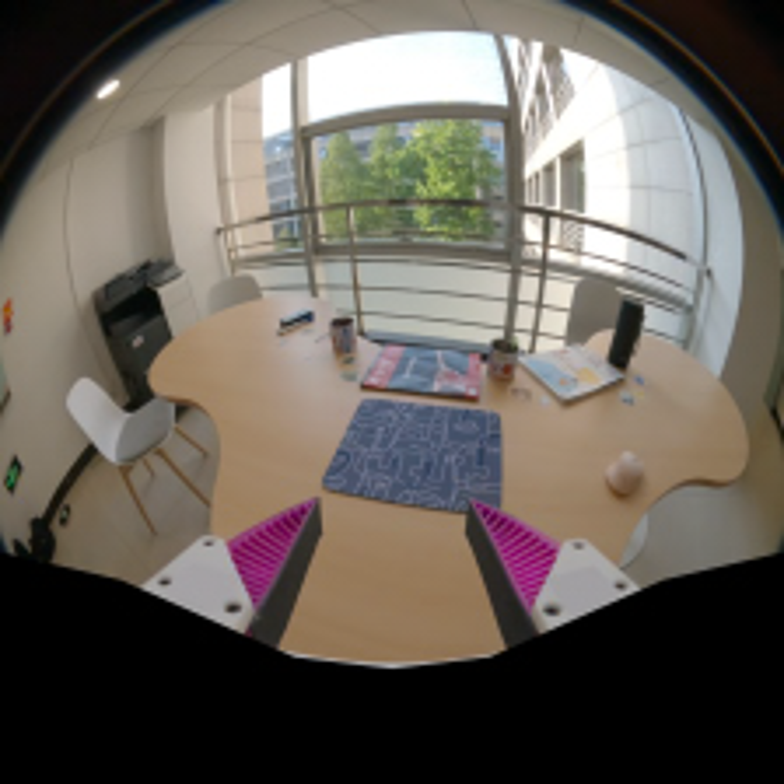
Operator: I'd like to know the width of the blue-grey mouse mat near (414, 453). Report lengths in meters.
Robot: ~0.298 meters
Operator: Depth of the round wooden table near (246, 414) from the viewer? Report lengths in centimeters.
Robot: ~67.0 centimeters
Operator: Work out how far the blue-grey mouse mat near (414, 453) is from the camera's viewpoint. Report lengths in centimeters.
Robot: ~55.0 centimeters
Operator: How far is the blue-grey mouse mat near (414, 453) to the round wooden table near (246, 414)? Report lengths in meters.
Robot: ~0.409 meters
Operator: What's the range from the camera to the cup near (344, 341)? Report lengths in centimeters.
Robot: ~85.0 centimeters
